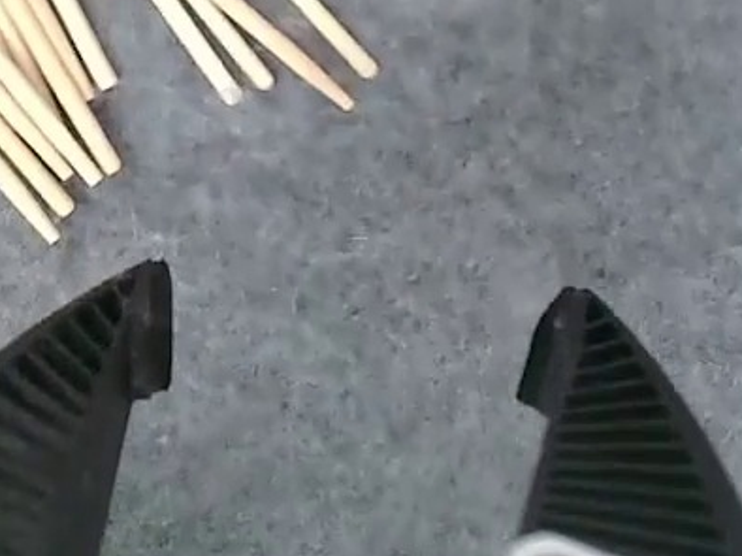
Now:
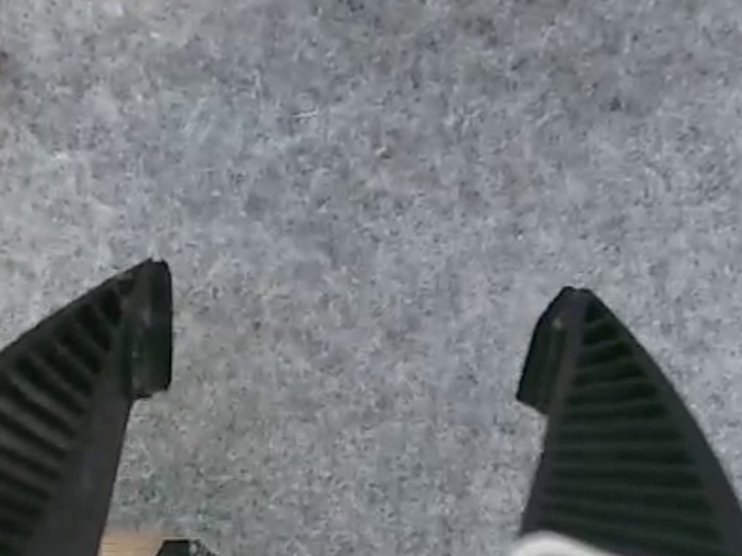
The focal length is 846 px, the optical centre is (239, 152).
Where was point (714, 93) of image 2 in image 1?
[676, 279]
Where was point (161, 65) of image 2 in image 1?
[251, 178]
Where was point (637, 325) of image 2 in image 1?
hidden
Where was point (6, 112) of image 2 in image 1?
[120, 192]
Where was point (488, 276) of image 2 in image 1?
[480, 397]
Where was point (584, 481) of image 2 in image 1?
on the gripper
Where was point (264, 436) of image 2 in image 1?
[271, 504]
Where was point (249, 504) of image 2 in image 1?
out of view
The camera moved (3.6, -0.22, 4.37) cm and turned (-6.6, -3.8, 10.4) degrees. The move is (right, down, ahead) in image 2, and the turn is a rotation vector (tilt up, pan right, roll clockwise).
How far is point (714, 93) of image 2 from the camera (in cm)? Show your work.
Match in image 1: (676, 279)
Lens distortion: small
With the camera's turn undone = (676, 279) rotated by (6.6, 3.8, -10.4) degrees = (754, 96)
Disparity in x = 754 − 714 = 40 px
Pixels from centre = 754 − 239 = 515 px
Depth = (focal length × move right − pixels from centre × move ahead) ÷ disparity = (846 × 3.6 − 515 × 4.37) ÷ 40 = (3045.6 − 2250.55) ÷ 40 = 795.05 ÷ 40 = 19.9 cm
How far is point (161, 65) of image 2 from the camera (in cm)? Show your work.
Match in image 1: (251, 178)
Lens distortion: small
With the camera's turn undone = (251, 178) rotated by (6.6, 3.8, -10.4) degrees = (303, 73)
Disparity in x = 303 − 161 = 142 px
Pixels from centre = 303 − 239 = 64 px
Depth = (focal length × move right − pixels from centre × move ahead) ÷ disparity = (846 × 3.6 − 64 × 4.37) ÷ 142 = (3045.6 − 279.68) ÷ 142 = 2765.92 ÷ 142 = 19.5 cm
